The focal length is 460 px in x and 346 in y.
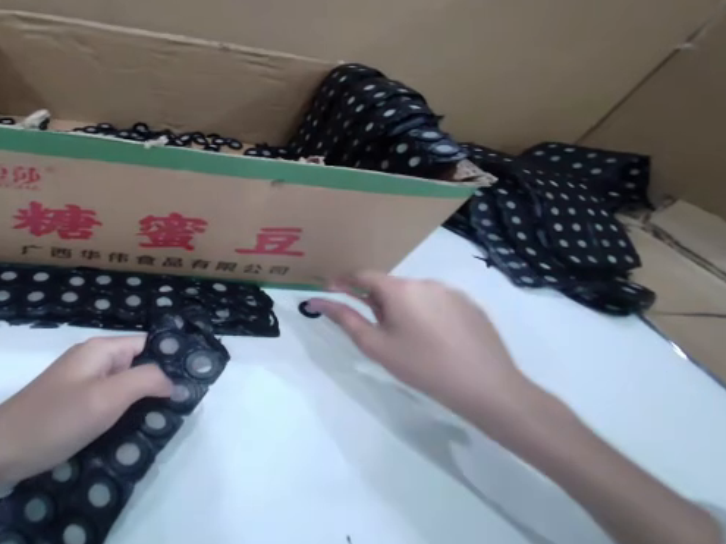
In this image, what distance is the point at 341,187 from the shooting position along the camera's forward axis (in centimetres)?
30.1

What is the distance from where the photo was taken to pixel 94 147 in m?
0.215

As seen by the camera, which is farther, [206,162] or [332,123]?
[332,123]

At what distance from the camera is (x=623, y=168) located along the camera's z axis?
70.2 centimetres

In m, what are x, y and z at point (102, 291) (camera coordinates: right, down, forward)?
(-0.177, 0.025, 0.305)

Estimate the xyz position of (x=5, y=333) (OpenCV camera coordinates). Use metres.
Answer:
(-0.222, 0.062, 0.262)

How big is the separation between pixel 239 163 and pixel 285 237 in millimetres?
94

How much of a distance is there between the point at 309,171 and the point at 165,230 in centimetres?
10.9

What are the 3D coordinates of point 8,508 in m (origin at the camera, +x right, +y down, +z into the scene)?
(-0.159, 0.149, 0.207)

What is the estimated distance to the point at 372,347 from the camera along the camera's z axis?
30.7 centimetres

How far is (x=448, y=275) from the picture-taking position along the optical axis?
54.3cm

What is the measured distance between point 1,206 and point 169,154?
0.121 metres

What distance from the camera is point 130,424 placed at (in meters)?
0.232

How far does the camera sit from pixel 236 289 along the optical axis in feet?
1.203

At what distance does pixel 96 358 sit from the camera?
22.6 cm

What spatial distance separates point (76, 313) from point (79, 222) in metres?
0.084

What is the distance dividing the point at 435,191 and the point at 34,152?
0.255 m

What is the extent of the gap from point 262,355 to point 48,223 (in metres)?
0.192

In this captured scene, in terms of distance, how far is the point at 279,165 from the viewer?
0.268 metres
